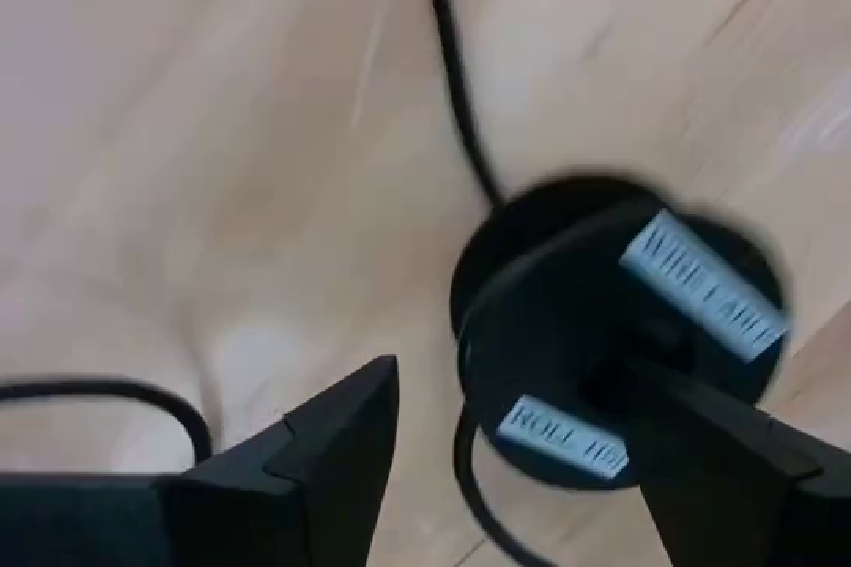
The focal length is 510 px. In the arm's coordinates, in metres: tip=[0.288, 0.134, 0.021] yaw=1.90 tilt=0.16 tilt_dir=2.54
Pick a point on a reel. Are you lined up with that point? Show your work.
Reel: pixel (613, 370)
Spot straight below the gripper: (501, 376)
Gap right in the picture ≈ 0.021 m
Gap up in the picture ≈ 0.003 m
Picture right, in the arm's axes = (cos(yaw), sin(yaw)) = (cos(1.90), sin(1.90)) = (-0.323, 0.946)
Picture up, in the arm's axes = (-sin(yaw), cos(yaw)) = (-0.946, -0.323)
Move = gap right × picture right + gap up × picture up = 0.021 × (-0.323, 0.946) + 0.003 × (-0.946, -0.323) = (-0.010, 0.019) m
Goal = tip + move = (0.288, 0.134) + (-0.010, 0.019) = (0.278, 0.153) m
Length of the move = √((-0.010)² + 0.019²) = 0.021 m
Lined up (within 0.02 m)? 0.021 ≥ 0.02, so no
